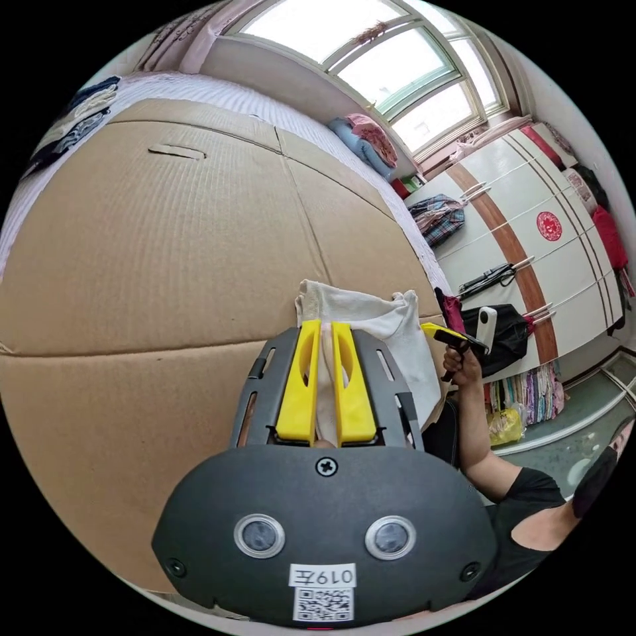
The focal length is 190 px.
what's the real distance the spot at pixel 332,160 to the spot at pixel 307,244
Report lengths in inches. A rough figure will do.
About 29 inches.
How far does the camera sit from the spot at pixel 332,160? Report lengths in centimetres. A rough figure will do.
About 72 centimetres.
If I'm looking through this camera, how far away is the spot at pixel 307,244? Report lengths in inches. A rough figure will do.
About 14 inches.
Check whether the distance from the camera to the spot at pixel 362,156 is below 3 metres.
Yes.
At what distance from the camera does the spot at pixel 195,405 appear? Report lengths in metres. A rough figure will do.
About 0.15 metres.
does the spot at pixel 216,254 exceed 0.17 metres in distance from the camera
Yes.
